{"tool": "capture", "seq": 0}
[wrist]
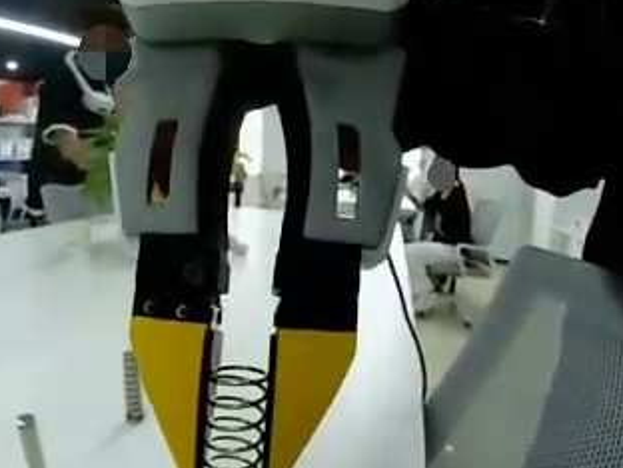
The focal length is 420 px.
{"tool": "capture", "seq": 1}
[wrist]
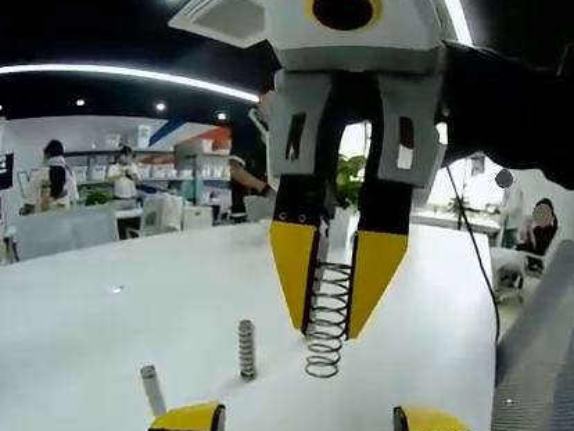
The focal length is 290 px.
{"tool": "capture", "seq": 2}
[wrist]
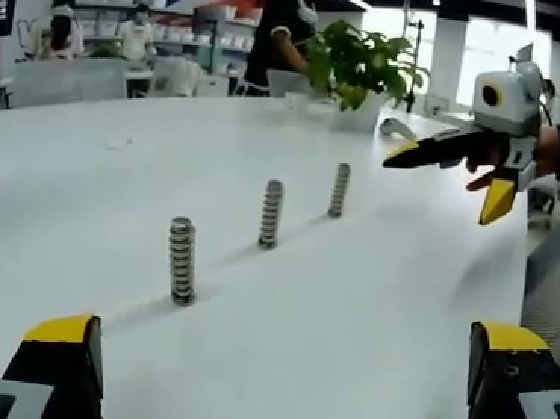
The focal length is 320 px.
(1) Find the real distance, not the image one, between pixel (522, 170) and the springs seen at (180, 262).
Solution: About 30.0 cm apart.
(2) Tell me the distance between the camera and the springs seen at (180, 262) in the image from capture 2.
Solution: That's 18.9 cm.
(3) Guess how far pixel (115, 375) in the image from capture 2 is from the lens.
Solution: 13.6 cm from the camera.
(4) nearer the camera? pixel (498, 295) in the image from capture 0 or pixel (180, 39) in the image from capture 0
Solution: Pixel (180, 39) in the image from capture 0 is the nearer one.
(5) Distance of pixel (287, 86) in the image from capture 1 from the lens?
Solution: Looks like 14.5 cm.
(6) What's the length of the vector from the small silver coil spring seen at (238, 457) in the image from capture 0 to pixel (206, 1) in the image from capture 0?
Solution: About 12.2 cm.
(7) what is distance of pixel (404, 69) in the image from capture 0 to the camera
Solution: Maybe 12.2 cm.
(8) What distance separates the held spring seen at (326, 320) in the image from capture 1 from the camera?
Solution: That's 11.9 cm.
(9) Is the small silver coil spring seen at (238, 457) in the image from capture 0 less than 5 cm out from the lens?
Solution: no
